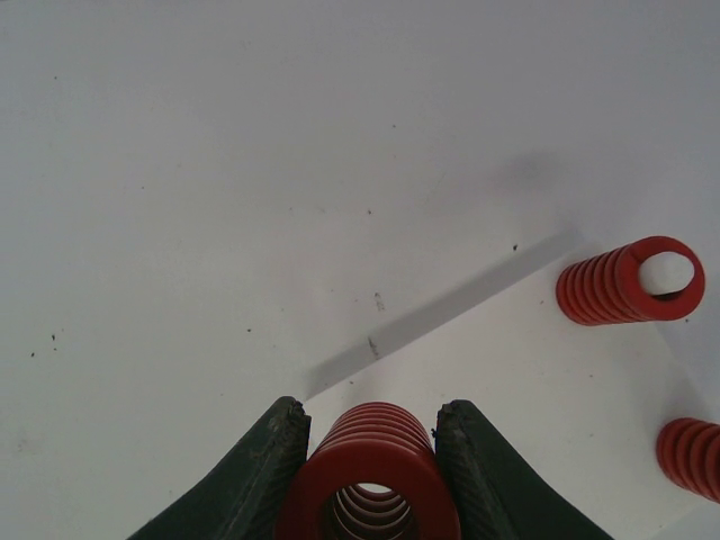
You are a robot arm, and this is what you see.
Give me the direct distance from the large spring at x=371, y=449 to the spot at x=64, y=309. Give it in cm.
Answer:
20.9
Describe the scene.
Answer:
A gripper with two dark fingers is around a red coil spring at the bottom of the view. Two more red springs are on the right, one of them cut off by the edge of the photo. The pale surface is otherwise mostly empty, with a grey shadow-like band across it.
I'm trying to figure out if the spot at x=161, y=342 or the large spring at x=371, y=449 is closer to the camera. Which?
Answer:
large spring at x=371, y=449
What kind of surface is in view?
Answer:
It is a plain white or light grey surface with small dark specks and marks.
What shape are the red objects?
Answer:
They are hollow cylinders made of tightly wound coils.
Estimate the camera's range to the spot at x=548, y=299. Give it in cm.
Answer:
21.0
